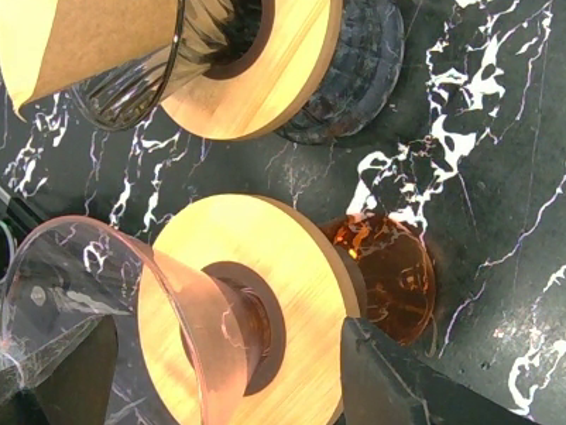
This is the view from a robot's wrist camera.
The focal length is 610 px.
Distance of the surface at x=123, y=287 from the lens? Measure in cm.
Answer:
About 22.6 cm.
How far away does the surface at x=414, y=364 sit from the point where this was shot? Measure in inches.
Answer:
About 4.2 in.
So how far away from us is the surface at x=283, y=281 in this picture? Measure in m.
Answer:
About 0.255 m.
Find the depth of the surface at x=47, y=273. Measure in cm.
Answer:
About 23.0 cm.
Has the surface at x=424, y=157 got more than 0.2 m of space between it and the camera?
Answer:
Yes.
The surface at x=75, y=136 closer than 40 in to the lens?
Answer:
Yes.
